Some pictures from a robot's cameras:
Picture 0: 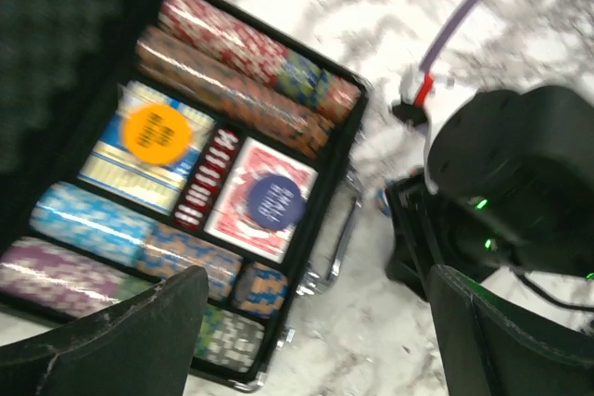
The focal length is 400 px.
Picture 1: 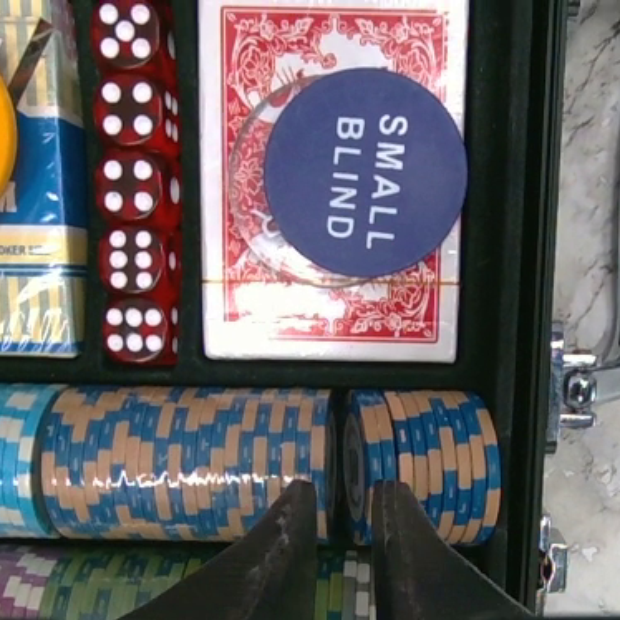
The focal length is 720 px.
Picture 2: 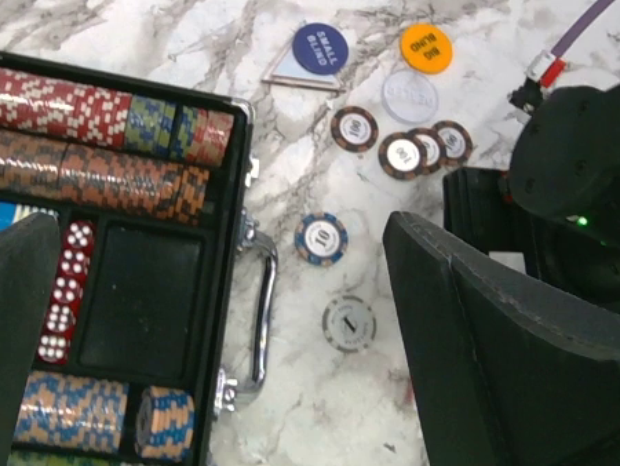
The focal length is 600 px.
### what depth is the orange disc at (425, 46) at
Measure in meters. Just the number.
0.529

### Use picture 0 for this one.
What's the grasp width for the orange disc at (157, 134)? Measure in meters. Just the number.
0.049

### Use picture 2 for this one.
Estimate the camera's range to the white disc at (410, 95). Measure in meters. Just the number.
0.510

